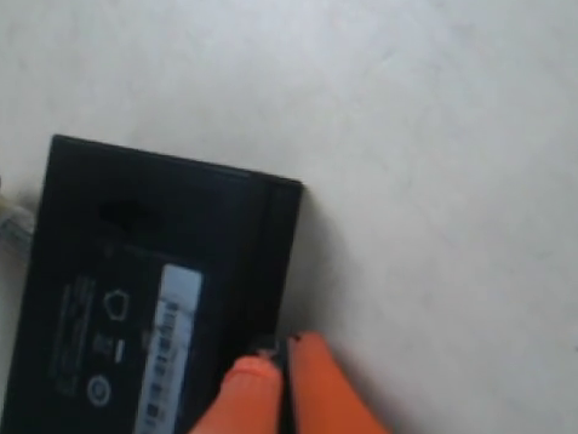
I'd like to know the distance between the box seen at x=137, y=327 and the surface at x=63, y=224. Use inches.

It's about 1.1 inches.

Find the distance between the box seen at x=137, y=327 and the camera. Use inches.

Close to 4.5 inches.

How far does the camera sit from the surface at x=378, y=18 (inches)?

4.9 inches.

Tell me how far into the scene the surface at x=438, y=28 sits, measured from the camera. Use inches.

The surface at x=438, y=28 sits about 4.7 inches away.

